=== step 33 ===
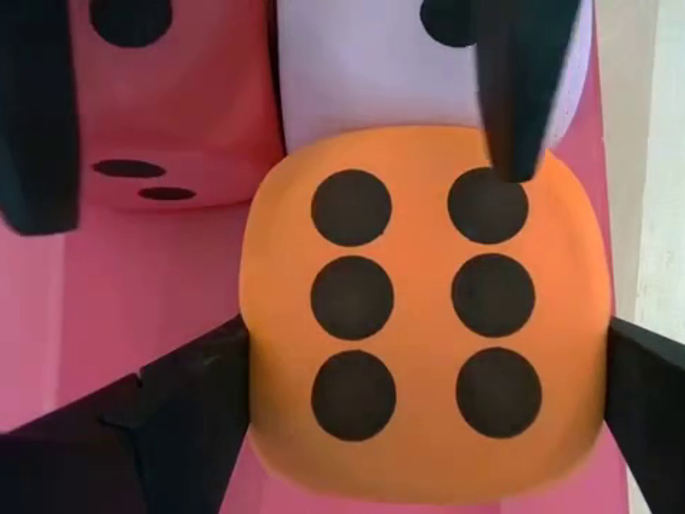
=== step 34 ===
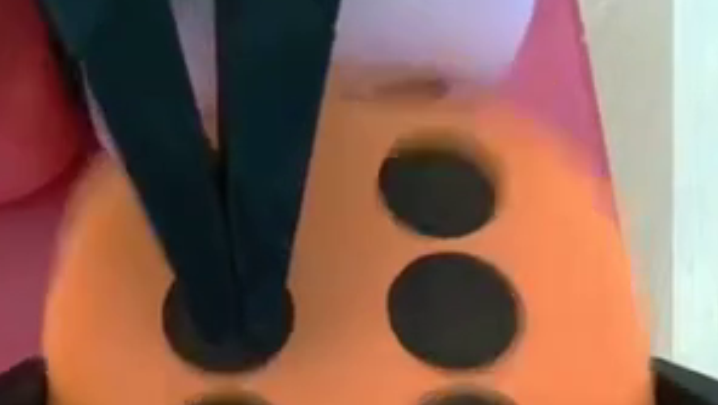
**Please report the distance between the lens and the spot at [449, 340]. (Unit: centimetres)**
Approximately 10.0 cm.

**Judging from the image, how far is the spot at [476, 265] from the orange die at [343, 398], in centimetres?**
Approximately 2.5 cm.

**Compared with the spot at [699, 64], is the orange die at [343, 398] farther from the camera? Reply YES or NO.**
NO.

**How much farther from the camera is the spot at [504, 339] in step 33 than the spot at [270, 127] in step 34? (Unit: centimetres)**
2.3 cm.

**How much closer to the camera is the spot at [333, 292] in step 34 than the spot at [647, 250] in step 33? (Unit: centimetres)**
8.7 cm.

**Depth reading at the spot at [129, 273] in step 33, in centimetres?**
Approximately 18.0 cm.

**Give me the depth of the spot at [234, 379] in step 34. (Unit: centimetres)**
Approximately 9.4 cm.

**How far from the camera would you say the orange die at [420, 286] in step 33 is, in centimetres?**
Approximately 10.1 cm.

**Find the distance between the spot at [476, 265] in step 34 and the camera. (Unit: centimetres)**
Approximately 10.5 cm.

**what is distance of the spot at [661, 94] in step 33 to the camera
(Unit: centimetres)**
Approximately 19.6 cm.

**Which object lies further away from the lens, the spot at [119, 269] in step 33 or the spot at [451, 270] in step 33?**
The spot at [119, 269] in step 33.

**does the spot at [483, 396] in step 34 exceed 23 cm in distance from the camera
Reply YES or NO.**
NO.

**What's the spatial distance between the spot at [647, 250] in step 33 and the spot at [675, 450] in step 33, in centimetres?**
Approximately 14.2 cm.

